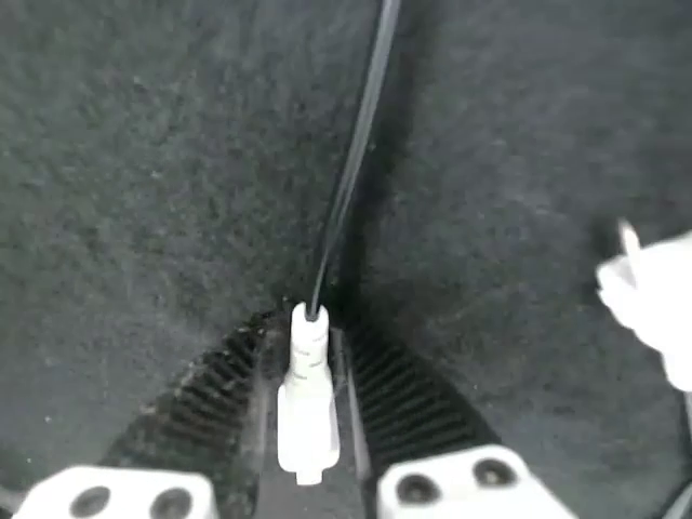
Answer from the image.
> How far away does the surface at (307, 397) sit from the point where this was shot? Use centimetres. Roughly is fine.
Roughly 12 centimetres from the viewpoint.
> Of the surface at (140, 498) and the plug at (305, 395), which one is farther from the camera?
The plug at (305, 395) is more distant.
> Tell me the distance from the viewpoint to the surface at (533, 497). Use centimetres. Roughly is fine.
The surface at (533, 497) sits about 7 centimetres away.
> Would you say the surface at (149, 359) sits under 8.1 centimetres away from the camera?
No
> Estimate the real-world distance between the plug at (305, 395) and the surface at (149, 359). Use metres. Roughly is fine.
I'd say 0.05 metres.
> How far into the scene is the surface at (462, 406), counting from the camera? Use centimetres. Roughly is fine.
9 centimetres.
